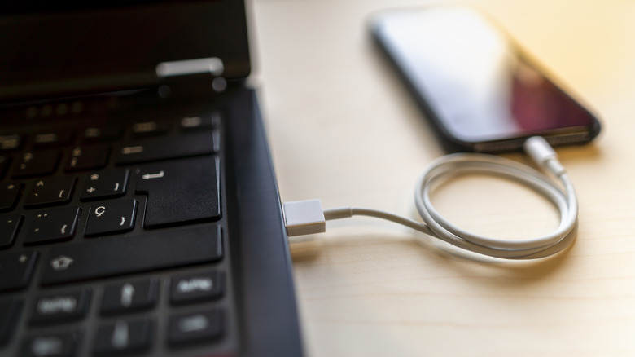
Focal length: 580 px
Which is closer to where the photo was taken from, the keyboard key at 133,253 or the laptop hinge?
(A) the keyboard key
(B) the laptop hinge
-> A
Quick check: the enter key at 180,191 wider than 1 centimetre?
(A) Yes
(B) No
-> A
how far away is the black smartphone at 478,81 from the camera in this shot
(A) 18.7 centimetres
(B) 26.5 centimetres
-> B
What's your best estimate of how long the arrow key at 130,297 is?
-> 1.6 centimetres
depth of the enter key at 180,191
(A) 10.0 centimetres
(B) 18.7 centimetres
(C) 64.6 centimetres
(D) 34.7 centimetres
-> B
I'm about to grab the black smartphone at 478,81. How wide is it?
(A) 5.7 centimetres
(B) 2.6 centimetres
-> A
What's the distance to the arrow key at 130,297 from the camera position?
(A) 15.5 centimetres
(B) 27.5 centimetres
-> A
